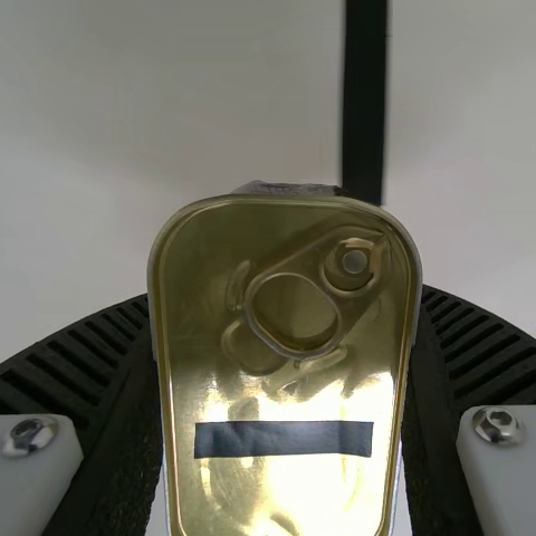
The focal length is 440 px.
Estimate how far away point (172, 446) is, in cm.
9.1
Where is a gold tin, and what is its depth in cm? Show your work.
Position in the image: (287, 367)
Edges: (159, 364), (408, 364)
Span in pixels = 408 − 159 = 249 px
Actual span ≈ 5.0 cm
Distance from the camera = focal length × actual span / span in pixels = 440 × 5.0 / 249 = 8.8 cm
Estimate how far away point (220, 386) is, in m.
0.089
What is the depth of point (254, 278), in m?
0.084
